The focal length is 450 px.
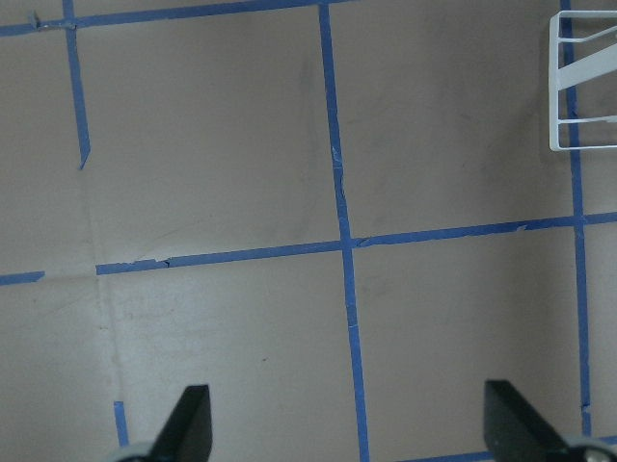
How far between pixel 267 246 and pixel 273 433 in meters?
0.195

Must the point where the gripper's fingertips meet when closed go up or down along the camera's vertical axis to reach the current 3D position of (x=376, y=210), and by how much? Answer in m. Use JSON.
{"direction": "up", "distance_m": 0.078}

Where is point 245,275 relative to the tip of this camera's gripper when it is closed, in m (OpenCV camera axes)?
(-0.077, -0.013, 0.290)

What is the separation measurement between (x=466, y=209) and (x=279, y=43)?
0.805 ft

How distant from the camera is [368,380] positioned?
46.2 cm

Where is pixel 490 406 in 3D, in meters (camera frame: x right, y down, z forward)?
(0.056, 0.055, 0.140)

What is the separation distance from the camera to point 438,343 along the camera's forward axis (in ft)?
1.512

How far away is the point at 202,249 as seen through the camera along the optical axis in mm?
447

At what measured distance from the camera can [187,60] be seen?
1.412 feet

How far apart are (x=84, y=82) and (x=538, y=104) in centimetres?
44.3

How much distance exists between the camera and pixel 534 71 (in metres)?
0.440

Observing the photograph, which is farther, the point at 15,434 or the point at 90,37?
the point at 15,434

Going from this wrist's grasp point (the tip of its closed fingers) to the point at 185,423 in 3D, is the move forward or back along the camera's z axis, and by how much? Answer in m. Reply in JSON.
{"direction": "back", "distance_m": 0.039}

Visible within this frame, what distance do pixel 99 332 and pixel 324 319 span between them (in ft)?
0.743

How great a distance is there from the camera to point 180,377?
45.7 centimetres

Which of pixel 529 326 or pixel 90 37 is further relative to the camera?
pixel 529 326

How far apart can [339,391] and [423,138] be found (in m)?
0.271

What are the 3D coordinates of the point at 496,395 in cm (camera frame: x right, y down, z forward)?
(5.6, 5.0, 13.5)

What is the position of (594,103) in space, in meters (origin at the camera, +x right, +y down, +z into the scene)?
(0.282, -0.127, 0.443)

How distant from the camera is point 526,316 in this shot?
461 millimetres

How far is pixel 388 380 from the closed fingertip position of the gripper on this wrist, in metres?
0.325

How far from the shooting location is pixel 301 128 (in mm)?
439

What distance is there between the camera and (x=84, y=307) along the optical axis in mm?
448

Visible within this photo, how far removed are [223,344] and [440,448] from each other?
0.252 metres
